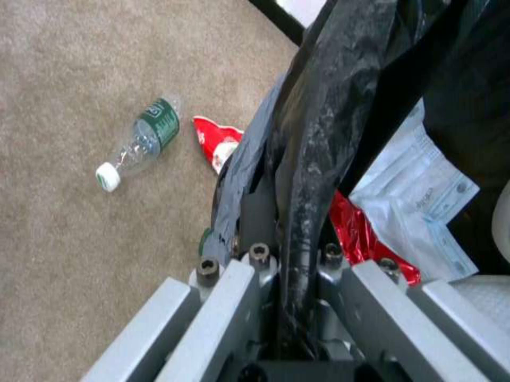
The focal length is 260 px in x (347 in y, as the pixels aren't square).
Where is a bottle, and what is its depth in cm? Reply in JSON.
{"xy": [141, 144], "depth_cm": 42.9}
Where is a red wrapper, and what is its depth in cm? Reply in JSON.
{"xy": [218, 145], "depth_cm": 52.3}
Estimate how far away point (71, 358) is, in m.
0.330
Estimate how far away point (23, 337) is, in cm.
31.2
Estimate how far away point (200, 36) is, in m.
0.654
